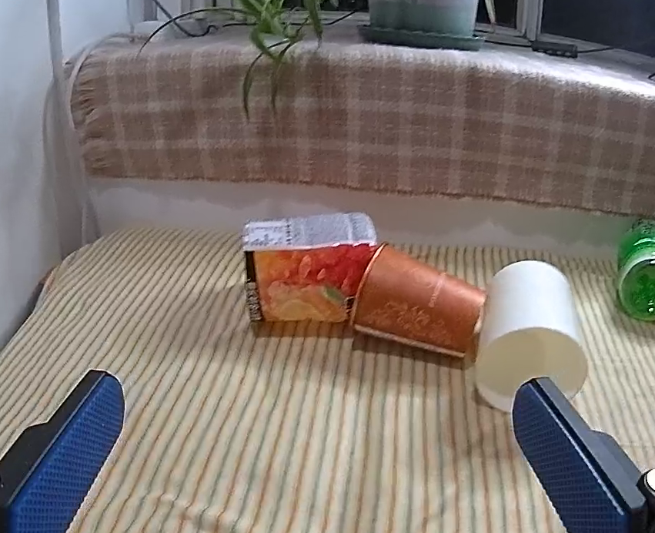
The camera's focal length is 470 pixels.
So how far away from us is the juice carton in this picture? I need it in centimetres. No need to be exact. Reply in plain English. It's about 33 cm away.
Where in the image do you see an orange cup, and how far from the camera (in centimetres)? [420, 310], 31 cm
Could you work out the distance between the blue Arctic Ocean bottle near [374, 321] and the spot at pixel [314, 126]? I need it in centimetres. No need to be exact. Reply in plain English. I'd need a view that shows the blue Arctic Ocean bottle, and this one doesn't.
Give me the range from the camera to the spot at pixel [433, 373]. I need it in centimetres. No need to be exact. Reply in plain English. I'd say 32 cm.
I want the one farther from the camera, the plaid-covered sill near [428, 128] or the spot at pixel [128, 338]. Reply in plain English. Probably the plaid-covered sill near [428, 128].
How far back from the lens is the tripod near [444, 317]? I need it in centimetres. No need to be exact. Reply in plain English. I can't answer that: there isn't a tripod in the photo.
